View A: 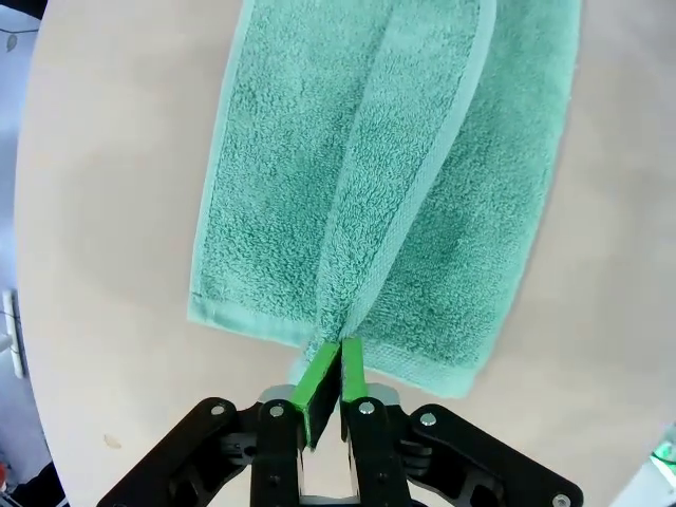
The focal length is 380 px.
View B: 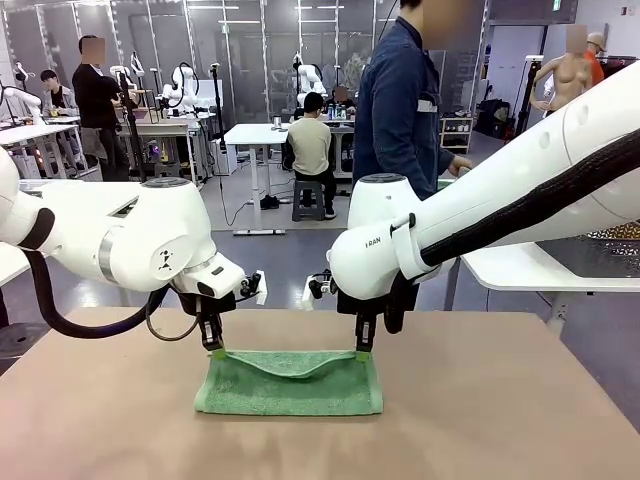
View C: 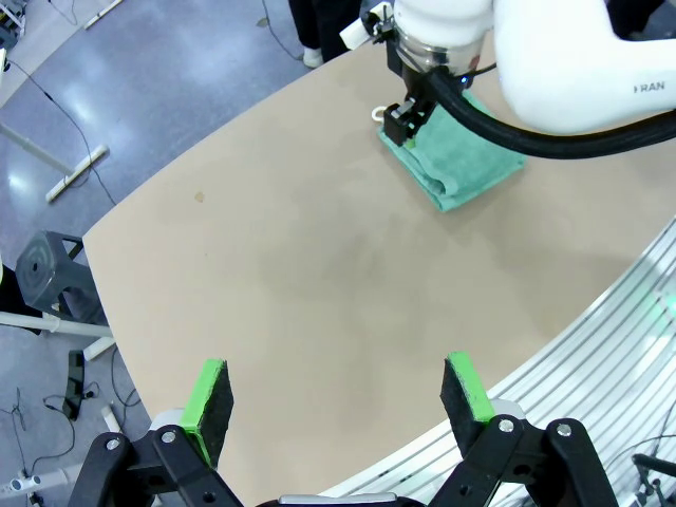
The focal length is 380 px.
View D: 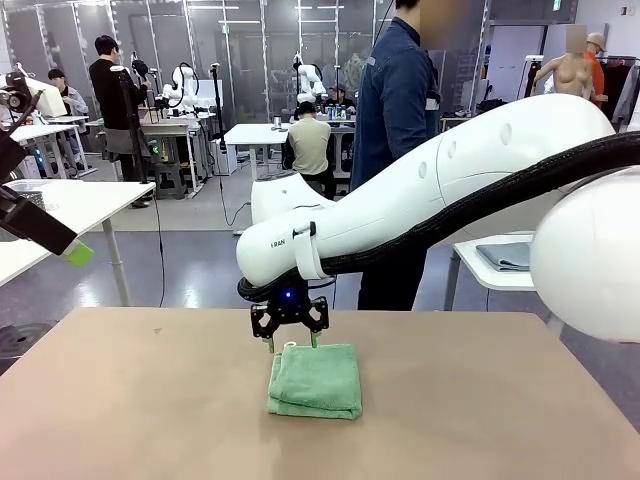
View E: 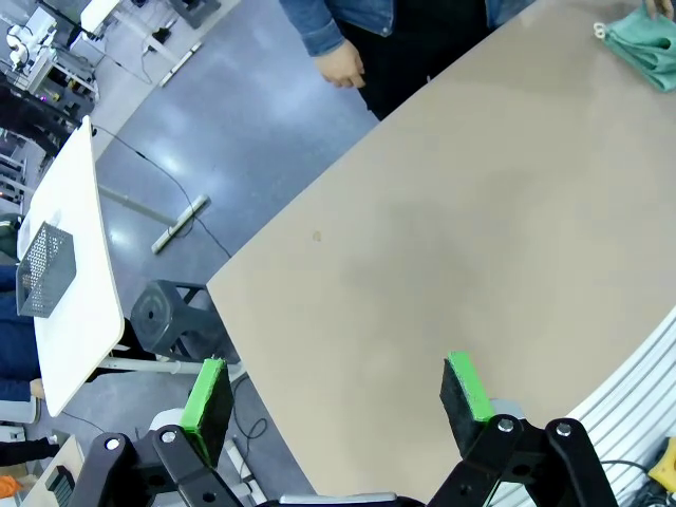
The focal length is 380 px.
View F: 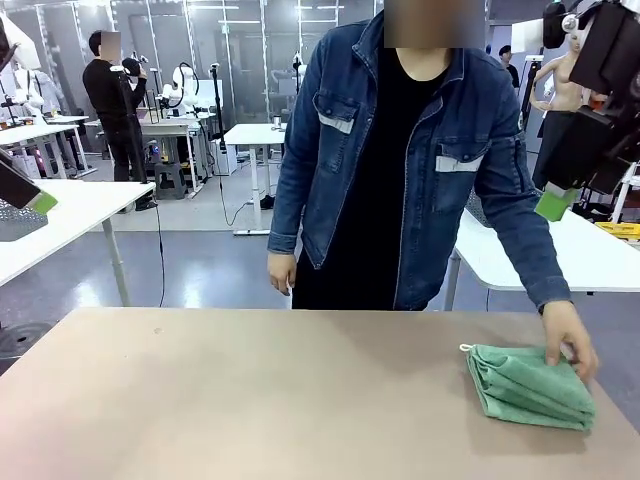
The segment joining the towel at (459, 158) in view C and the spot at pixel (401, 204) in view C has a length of 12.2 centimetres.
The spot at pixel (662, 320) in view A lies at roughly 20.5 centimetres from the camera.
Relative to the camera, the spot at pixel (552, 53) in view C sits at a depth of 19.6 centimetres.
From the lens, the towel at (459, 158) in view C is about 56.5 centimetres away.
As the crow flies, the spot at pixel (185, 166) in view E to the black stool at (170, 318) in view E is 124.5 centimetres.
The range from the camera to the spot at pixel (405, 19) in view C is 28.2 centimetres.
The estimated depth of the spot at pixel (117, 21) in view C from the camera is 211.4 centimetres.
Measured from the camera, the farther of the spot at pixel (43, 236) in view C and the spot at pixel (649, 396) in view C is the spot at pixel (43, 236) in view C.
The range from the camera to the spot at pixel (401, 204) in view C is 56.2 centimetres.
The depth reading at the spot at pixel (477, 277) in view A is 19.8 centimetres.
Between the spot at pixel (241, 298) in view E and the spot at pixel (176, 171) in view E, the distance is 193.3 centimetres.
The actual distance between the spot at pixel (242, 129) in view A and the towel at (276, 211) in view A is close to 4.9 centimetres.
